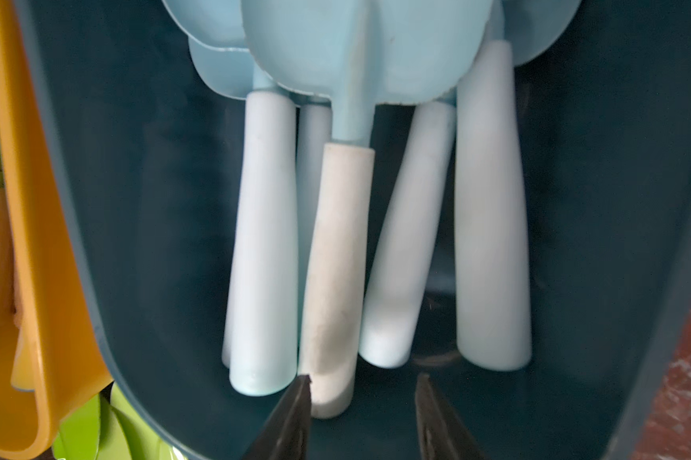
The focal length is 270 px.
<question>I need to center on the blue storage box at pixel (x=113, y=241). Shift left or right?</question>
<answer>Left</answer>
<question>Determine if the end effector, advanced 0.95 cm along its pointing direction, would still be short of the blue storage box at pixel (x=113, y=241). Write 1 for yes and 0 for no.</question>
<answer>1</answer>
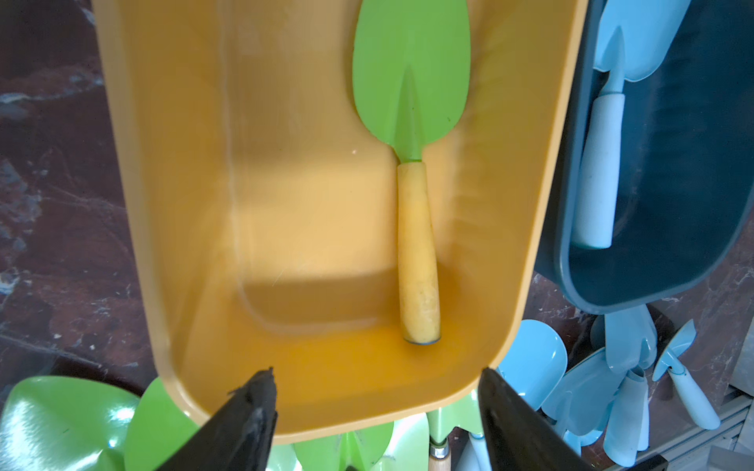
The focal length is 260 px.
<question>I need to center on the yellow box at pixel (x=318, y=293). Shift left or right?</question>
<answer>Left</answer>
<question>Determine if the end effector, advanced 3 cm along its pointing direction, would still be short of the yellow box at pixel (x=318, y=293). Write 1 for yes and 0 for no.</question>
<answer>1</answer>
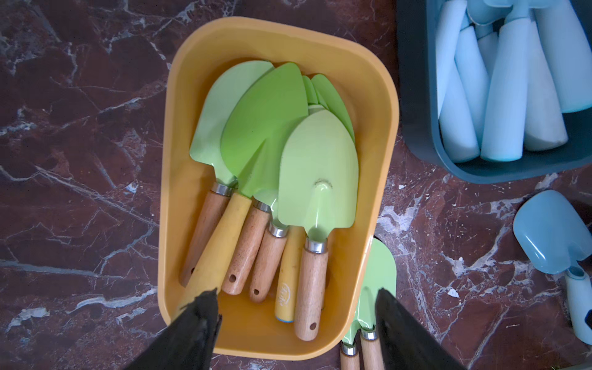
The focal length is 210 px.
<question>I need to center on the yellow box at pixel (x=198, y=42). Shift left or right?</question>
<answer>Left</answer>
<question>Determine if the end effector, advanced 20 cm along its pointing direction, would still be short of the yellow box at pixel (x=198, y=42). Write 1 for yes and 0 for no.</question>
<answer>0</answer>
